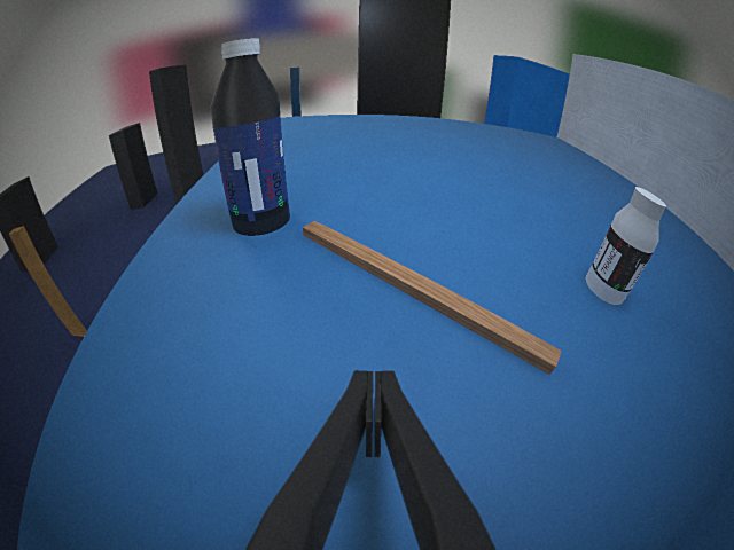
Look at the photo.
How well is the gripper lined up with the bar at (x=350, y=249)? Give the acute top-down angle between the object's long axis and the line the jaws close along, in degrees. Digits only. 39
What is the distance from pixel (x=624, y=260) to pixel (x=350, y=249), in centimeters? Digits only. 21.9
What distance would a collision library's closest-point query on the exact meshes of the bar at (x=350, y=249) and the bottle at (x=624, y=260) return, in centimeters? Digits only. 9.6
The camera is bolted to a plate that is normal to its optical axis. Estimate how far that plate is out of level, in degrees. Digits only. 50
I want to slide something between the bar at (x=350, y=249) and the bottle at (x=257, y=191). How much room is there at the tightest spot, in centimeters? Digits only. 2.7
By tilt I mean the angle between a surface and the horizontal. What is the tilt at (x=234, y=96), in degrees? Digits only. 64
